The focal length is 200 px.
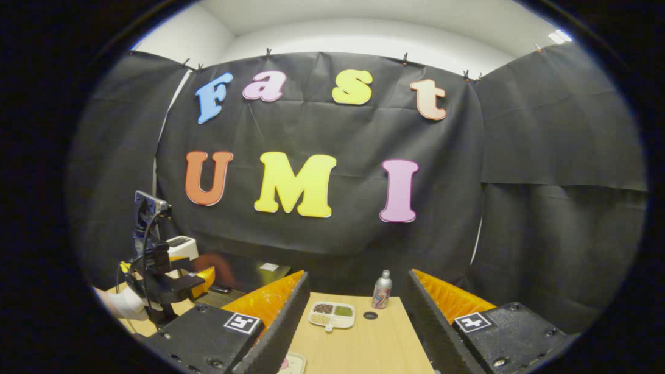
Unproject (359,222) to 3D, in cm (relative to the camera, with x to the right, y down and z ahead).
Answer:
(10.9, 16.4, 77.0)

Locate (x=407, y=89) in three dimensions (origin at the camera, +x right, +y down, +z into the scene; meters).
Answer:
(0.353, -0.566, 0.803)

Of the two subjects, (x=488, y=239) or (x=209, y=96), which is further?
(x=209, y=96)

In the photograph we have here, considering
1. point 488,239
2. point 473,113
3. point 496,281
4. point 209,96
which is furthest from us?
point 209,96

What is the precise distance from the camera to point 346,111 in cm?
81.9

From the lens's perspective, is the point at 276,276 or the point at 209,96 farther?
the point at 209,96

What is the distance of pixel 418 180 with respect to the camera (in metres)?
0.752

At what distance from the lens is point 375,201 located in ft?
2.530

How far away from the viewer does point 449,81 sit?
0.775m

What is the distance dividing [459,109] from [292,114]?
817 mm

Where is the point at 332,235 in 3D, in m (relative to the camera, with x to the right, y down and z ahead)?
(-0.004, 0.226, 0.778)

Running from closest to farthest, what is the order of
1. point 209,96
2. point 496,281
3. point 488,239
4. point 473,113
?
point 496,281, point 488,239, point 473,113, point 209,96

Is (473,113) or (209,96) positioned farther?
(209,96)

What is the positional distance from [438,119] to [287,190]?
2.590 ft

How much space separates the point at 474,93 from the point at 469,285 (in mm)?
1163

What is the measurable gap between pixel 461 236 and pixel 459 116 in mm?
658

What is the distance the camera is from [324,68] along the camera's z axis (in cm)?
85.3

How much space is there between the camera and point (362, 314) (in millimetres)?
548

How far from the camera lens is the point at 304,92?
845mm

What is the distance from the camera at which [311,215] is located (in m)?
0.796

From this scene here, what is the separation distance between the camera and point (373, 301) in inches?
23.30

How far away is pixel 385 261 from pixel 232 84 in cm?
132.1

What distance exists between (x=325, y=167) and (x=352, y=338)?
729 mm
